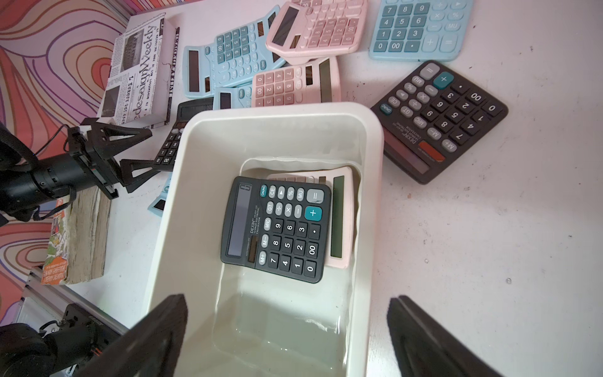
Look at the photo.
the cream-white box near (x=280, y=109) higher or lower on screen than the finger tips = higher
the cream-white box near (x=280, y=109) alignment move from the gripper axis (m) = 0.01 left; 0.06 up
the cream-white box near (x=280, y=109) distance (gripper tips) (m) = 0.17
